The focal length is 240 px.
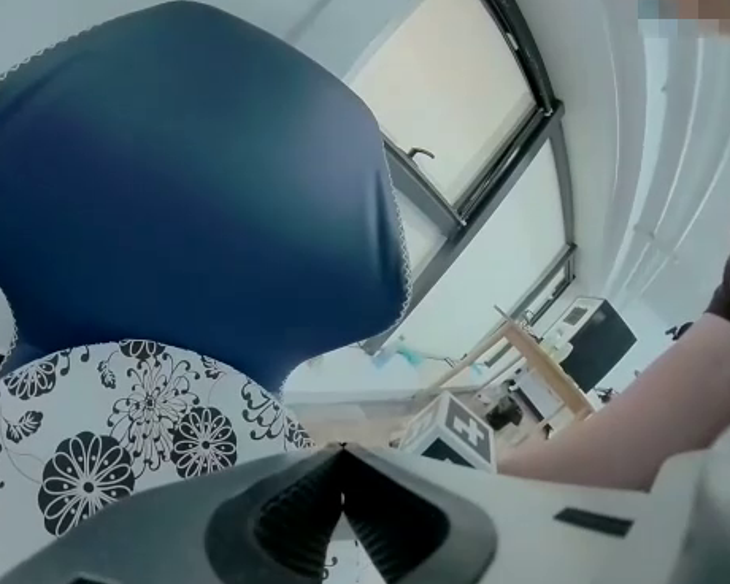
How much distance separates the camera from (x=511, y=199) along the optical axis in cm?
114.6

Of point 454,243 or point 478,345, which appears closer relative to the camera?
point 454,243

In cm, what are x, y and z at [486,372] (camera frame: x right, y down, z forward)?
(127.2, 79.8, 228.3)

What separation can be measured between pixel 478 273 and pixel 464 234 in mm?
397

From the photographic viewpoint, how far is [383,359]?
143.4 cm

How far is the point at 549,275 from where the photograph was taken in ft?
6.640

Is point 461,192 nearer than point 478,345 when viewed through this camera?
Yes

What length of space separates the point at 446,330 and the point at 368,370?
65.8 cm

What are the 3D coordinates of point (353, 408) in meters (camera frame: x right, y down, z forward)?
(-0.054, 0.608, 1.155)

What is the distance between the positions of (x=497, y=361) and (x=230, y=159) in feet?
8.932

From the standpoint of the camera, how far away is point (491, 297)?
1.674 metres

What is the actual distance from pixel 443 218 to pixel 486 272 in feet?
1.987

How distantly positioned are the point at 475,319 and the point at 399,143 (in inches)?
55.36

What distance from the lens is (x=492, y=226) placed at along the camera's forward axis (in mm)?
1193

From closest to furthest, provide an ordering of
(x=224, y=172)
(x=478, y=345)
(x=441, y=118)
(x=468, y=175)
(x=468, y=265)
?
(x=224, y=172)
(x=441, y=118)
(x=468, y=175)
(x=468, y=265)
(x=478, y=345)

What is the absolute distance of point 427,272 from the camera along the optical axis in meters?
1.196

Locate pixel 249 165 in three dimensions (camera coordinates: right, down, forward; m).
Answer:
(-0.090, -0.104, 0.171)

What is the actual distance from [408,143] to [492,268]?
3.251 feet

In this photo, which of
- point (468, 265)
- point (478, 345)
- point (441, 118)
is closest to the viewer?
point (441, 118)

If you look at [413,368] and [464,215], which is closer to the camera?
[464,215]

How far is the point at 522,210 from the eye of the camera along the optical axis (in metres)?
1.244

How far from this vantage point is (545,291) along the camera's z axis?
2077 mm

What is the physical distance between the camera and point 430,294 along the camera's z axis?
125.7 centimetres
